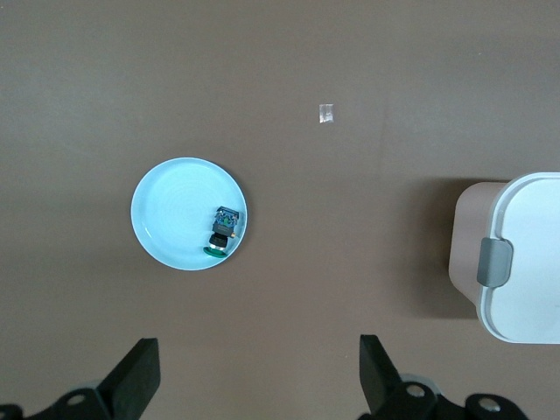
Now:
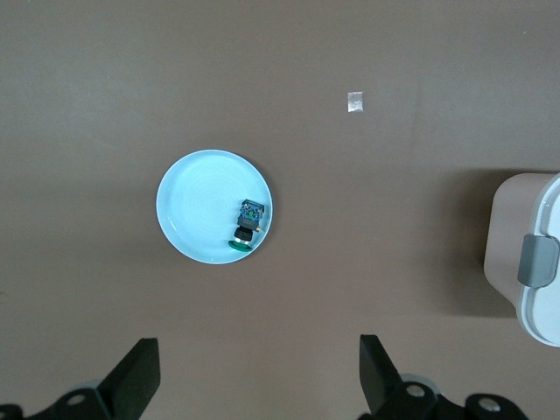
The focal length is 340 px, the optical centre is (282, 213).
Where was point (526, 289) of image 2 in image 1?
[484, 289]
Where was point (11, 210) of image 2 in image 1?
out of view
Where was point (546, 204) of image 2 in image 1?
[499, 209]
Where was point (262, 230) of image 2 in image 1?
[237, 236]
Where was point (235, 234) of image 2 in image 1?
[210, 241]
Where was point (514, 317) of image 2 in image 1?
[475, 317]
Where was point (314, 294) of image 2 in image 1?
[288, 299]
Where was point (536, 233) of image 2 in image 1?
[492, 236]
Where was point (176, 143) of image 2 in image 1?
[152, 151]
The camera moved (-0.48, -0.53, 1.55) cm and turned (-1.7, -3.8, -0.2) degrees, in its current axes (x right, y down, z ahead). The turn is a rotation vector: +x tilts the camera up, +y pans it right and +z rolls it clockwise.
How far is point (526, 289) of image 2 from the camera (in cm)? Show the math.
Same point in image 1: (484, 289)
Lens distortion: small
Without the rotation = (484, 289) rotated by (1.7, 3.8, 0.2) degrees = (514, 282)
Shift in x = 514 - 526 = -12 px
Pixels from centre = 514 - 282 = 232 px
Depth = (focal length · move right - pixels from centre · move ahead) / shift = (340 · (-0.48) - 232 · 1.55) / (-12) = (-163.2 - 359.6) / (-12) = -522.8 / (-12) = 43.6 cm
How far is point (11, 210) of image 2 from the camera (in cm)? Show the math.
Same point in image 1: out of view, so can't triangulate
Estimated depth ≈ 56.1 cm
